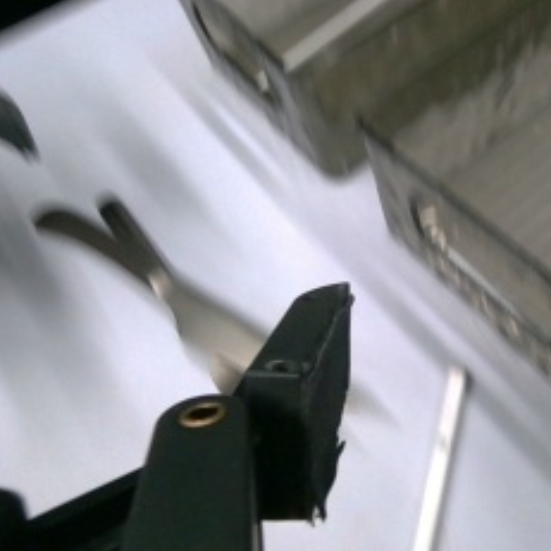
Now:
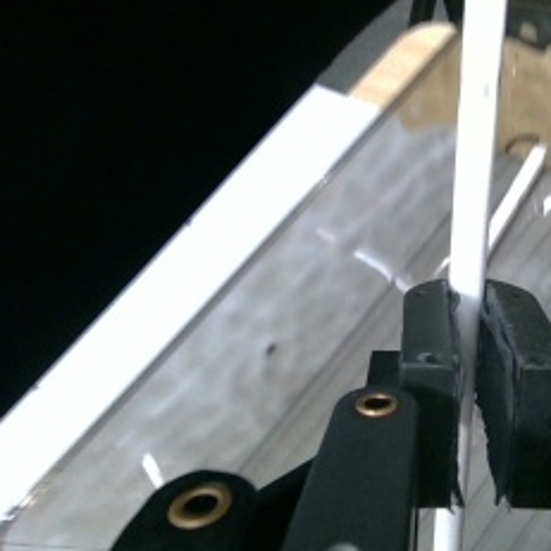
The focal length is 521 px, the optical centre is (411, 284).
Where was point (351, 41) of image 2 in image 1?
out of view
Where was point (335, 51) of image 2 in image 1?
out of view
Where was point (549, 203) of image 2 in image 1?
out of view
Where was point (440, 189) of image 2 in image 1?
out of view
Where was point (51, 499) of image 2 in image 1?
out of view
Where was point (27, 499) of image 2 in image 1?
out of view
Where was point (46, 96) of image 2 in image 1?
out of view
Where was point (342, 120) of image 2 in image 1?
out of view
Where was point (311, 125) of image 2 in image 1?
out of view
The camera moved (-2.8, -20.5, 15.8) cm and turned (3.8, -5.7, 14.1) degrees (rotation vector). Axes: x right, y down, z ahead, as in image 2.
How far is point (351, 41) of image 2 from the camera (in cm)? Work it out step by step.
Same point in image 1: out of view, so can't triangulate
Estimated depth ≈ 130.9 cm
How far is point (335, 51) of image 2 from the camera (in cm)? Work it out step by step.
Same point in image 1: out of view, so can't triangulate
Estimated depth ≈ 127.1 cm
